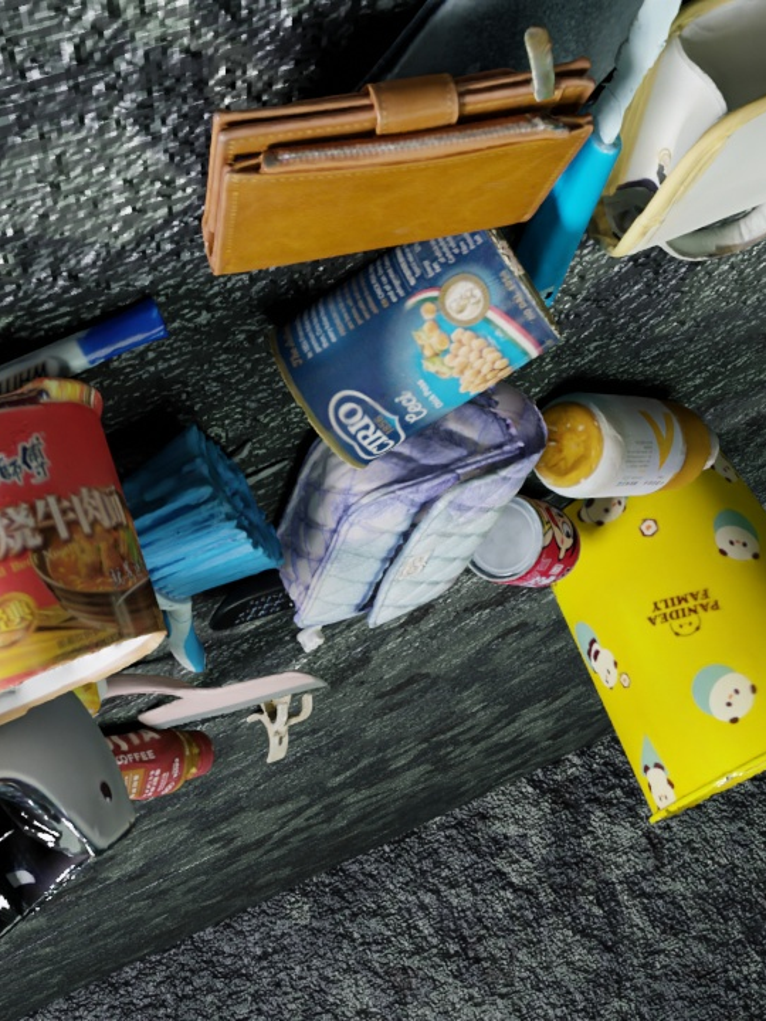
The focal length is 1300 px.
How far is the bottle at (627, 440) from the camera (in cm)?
89.1
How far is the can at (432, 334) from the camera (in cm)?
57.9
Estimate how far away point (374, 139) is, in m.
0.445
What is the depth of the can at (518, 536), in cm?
98.0
